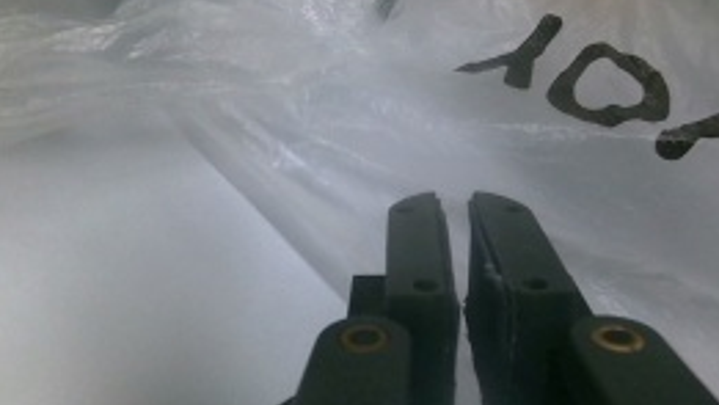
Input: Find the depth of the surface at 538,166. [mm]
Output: about 143mm
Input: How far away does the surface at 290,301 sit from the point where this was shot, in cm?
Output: about 12.7cm
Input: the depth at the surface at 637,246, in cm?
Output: about 13.0cm
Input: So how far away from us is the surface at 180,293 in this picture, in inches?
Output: about 5.0in
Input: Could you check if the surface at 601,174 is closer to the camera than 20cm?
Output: yes
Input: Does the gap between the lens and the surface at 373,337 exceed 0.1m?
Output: no
